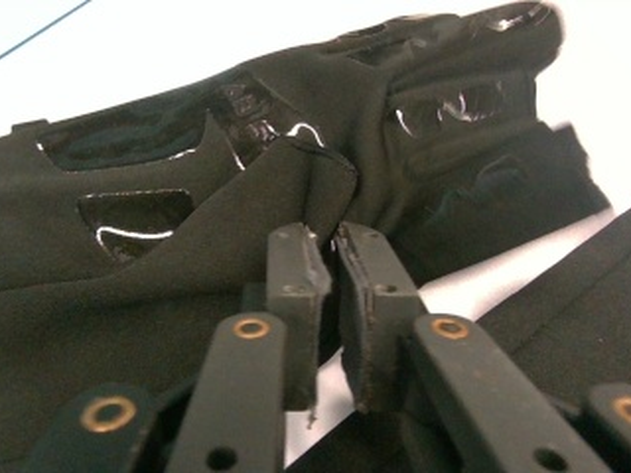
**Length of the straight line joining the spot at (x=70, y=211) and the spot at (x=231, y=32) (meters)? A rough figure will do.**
The distance of the spot at (x=70, y=211) from the spot at (x=231, y=32) is about 0.10 m.

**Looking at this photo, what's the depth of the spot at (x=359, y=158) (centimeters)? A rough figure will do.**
The spot at (x=359, y=158) is at a depth of 12 cm.

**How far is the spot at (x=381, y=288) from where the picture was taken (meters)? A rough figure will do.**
In camera coordinates, the spot at (x=381, y=288) has a depth of 0.08 m.

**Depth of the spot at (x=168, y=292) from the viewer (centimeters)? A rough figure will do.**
The distance from the camera to the spot at (x=168, y=292) is 10 cm.

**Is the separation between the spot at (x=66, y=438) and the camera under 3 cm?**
no

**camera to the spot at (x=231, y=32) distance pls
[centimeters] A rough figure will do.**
Measured from the camera, the spot at (x=231, y=32) is 16 cm away.

